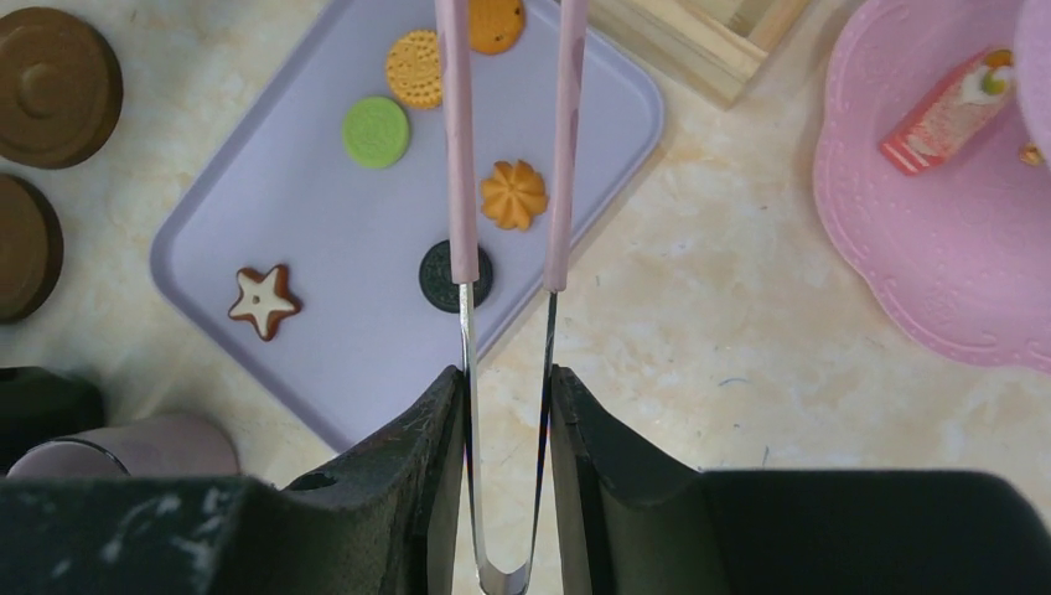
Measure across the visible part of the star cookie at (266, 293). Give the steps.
Real size ≈ 4.4 cm
Opposite edges: (240, 320), (288, 272)
Size in pixels = √((288 - 240)² + (320 - 272)²) = 68 px
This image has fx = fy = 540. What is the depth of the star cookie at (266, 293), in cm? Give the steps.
Depth = focal length × real size / size in pixels = 540 × 4.4 / 68 = 34.9 cm
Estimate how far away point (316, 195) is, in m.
0.355
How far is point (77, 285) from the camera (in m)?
0.375
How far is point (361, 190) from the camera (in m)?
0.352
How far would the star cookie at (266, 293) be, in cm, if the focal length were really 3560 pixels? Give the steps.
Depth = focal length × real size / size in pixels = 3560 × 4.4 / 68 = 230.4 cm
